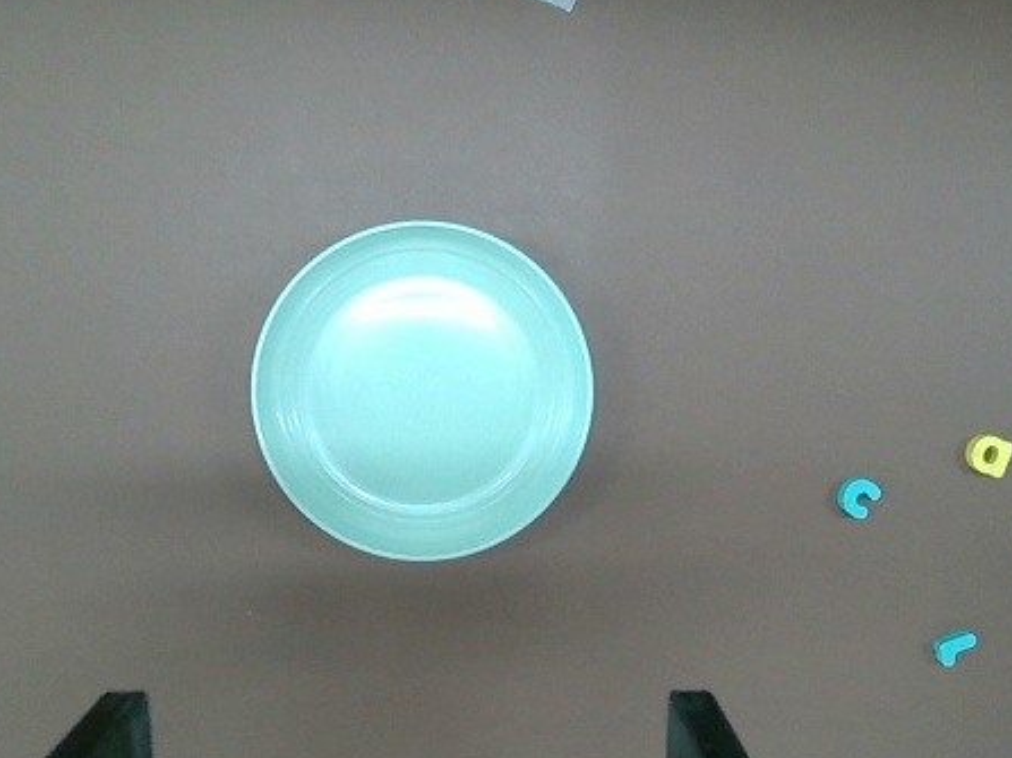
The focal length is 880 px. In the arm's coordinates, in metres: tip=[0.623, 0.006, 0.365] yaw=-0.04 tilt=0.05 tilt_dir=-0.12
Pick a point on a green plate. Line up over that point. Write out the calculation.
Green plate: at (422, 392)
Going straight down, the gripper lands at: (420, 427)
Offset right in the image ≈ 0.001 m
Offset up in the image ≈ 0.021 m
Image right, in the arm's axes = (cos(yaw), sin(yaw)) = (cos(-0.04), sin(-0.04)) = (0.999, -0.040)
Image up, in the arm's axes = (-sin(yaw), cos(yaw)) = (0.040, 0.999)
Move = offset right × image right + offset up × image up = 0.001 × (0.999, -0.040) + 0.021 × (0.040, 0.999) = (0.002, 0.021) m
Goal = tip + move = (0.623, 0.006) + (0.002, 0.021) = (0.625, 0.027) m
Distance to move = √(0.002² + 0.021²) = 0.021 m
Lined up to begin with (within 0.02 m)? 0.021 ≥ 0.02, so no
